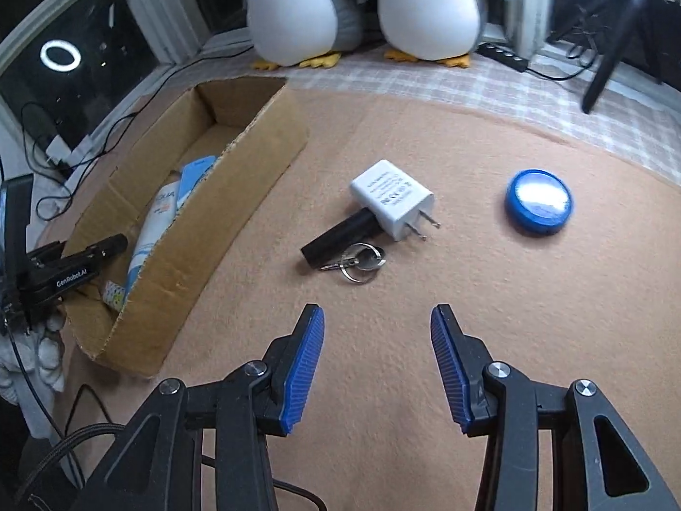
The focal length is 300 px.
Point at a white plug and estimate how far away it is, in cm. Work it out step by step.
Pixel: (397, 198)
Opposite edges: (378, 221), (418, 182)
Apparent size = sqrt((418 - 378)**2 + (221 - 182)**2) = 56 px
Physical size ~ 3.6 cm
Distance from the camera = focal length * physical size / apparent size = 300 * 3.6 / 56 = 19.3 cm
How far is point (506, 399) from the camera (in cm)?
6.3
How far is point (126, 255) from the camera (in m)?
0.23
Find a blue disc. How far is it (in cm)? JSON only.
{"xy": [538, 201], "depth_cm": 18.0}
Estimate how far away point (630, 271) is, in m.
0.15
